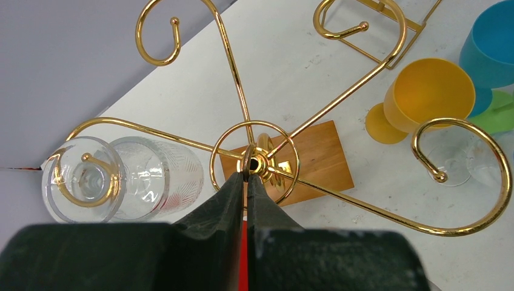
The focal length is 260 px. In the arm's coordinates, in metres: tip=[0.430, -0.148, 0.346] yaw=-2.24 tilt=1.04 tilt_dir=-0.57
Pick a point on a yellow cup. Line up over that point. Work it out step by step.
Yellow cup: at (431, 92)
Going straight down, the gripper lands at: (286, 184)
Offset right in the image ~ 0.191 m
Offset up in the image ~ 0.112 m
Image right, in the arm's axes = (cos(yaw), sin(yaw)) = (cos(-2.24), sin(-2.24)) = (-0.620, -0.784)
Image up, in the arm's axes = (-sin(yaw), cos(yaw)) = (0.784, -0.620)
Move = offset right * image right + offset up * image up = 0.191 * (-0.620, -0.784) + 0.112 * (0.784, -0.620) = (-0.031, -0.219) m
Goal = tip + move = (0.430, -0.148) + (-0.031, -0.219) = (0.399, -0.367) m
Distance to move = sqrt((-0.031)**2 + (-0.219)**2) = 0.221 m
Already lined up (within 0.02 m)? 0.221 >= 0.02, so no
